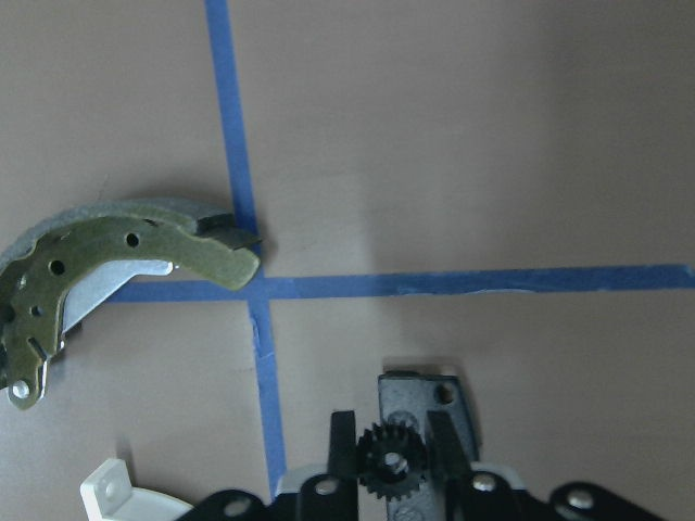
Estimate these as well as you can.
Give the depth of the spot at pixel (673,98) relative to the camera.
18.2cm
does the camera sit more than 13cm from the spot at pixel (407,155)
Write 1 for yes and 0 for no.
1
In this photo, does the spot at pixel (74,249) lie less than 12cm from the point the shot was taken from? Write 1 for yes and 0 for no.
0
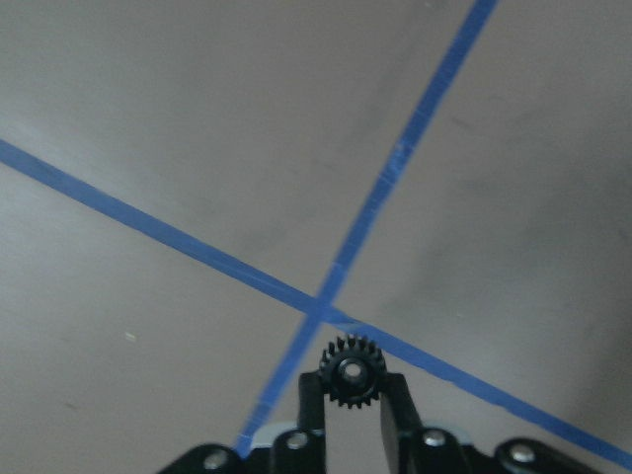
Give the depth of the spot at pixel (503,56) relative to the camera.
22.8cm
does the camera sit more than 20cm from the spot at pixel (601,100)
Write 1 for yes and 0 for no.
1
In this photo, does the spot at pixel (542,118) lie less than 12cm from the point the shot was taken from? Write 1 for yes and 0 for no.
0
